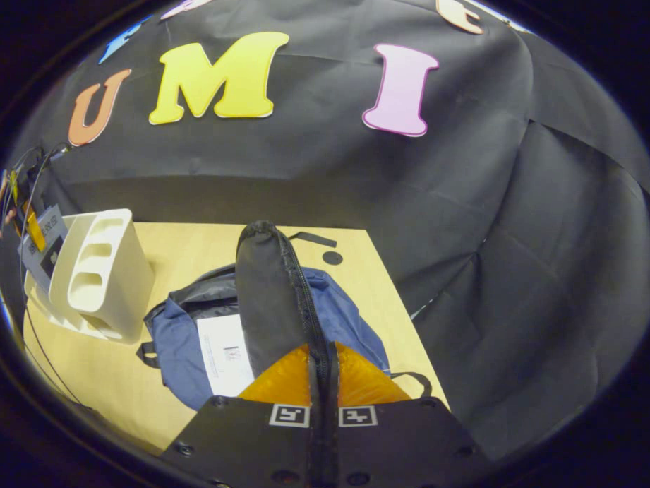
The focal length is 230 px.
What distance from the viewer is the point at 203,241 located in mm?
603

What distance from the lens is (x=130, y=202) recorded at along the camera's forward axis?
1.809 feet

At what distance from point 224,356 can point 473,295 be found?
84.5 cm

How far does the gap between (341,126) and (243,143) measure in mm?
247

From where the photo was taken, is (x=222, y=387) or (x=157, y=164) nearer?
(x=222, y=387)

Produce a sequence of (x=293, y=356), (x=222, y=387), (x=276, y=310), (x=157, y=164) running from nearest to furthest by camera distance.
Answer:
1. (x=293, y=356)
2. (x=276, y=310)
3. (x=222, y=387)
4. (x=157, y=164)

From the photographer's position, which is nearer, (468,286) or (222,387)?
(222,387)

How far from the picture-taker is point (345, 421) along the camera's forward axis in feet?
0.178

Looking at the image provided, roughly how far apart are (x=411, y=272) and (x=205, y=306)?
716 millimetres

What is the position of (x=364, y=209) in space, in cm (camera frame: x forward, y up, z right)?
(69.9, 12.2, 12.1)

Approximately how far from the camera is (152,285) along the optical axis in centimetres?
43.5

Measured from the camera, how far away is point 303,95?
17.54 inches

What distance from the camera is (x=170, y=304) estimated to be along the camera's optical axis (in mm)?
352

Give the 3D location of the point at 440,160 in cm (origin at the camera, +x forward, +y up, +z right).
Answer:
(56.6, 27.5, 32.5)

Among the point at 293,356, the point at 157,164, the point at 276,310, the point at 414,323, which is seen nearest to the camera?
the point at 293,356

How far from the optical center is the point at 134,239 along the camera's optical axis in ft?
1.154

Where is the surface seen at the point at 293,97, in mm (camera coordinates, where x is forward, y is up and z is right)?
(446, 398, -72)

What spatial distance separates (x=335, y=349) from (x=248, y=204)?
0.597m

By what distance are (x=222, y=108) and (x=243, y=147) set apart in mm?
137

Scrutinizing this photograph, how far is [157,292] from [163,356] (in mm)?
206

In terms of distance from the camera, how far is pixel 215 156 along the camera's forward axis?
0.520 metres

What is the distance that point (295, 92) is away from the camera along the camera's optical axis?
1.440 ft

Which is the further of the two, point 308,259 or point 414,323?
point 414,323
